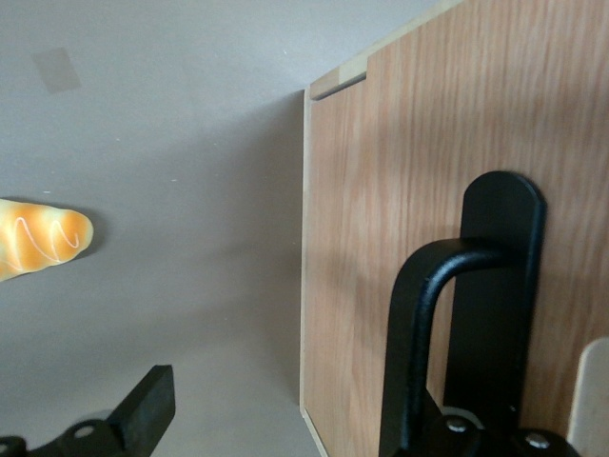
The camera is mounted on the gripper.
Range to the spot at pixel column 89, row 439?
about 9.7 cm
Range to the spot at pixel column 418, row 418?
about 11.1 cm
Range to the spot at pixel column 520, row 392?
about 12.1 cm
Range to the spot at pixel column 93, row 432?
about 10.0 cm
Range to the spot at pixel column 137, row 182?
about 31.1 cm
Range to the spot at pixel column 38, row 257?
about 27.4 cm
